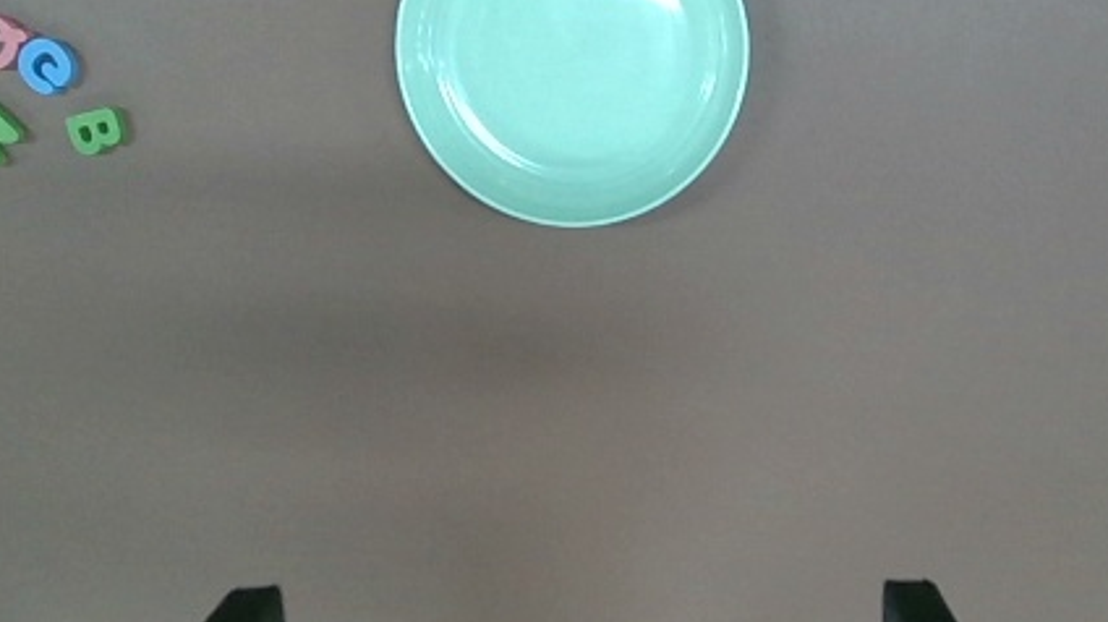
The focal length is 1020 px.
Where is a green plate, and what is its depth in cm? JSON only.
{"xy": [573, 37], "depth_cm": 58.7}
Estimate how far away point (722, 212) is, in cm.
60.7
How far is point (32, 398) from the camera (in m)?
0.646
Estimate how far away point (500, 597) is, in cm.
66.2
